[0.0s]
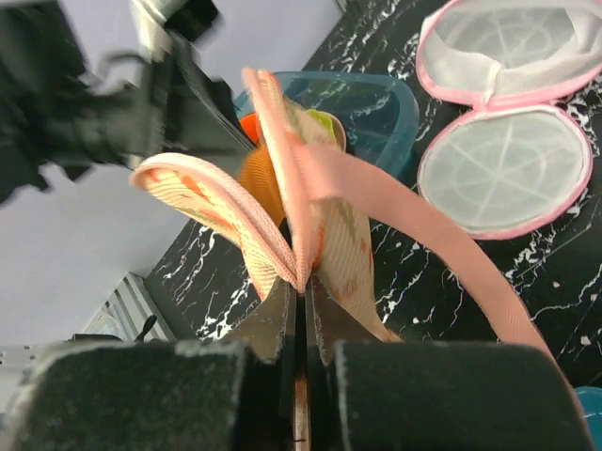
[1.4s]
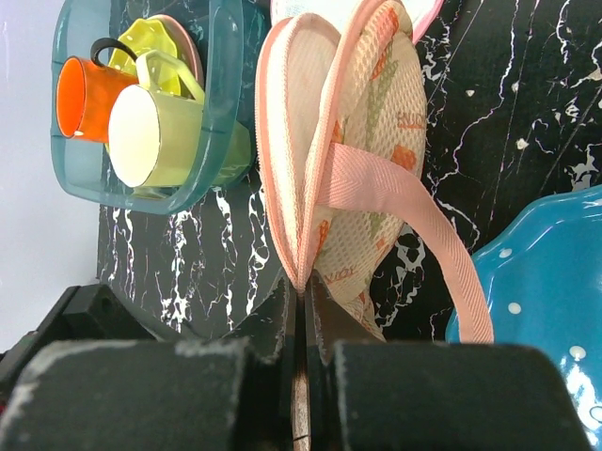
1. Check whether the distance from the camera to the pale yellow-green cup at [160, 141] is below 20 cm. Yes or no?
no
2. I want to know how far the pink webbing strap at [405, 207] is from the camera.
13.6 cm or so.
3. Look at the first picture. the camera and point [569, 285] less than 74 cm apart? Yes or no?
yes
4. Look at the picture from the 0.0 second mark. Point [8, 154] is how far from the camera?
The depth is 24.7 cm.
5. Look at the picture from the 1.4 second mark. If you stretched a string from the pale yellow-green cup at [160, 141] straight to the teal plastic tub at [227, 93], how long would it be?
roughly 6.3 cm
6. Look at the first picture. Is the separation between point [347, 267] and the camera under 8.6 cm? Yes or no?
no
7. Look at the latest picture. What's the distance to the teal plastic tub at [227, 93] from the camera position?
Approximately 28.9 cm.
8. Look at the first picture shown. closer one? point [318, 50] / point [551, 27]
Point [551, 27] is closer.
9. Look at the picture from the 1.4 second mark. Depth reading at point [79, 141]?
It's 53.4 cm away.
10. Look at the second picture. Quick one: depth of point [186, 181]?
Estimated at 31.0 cm.
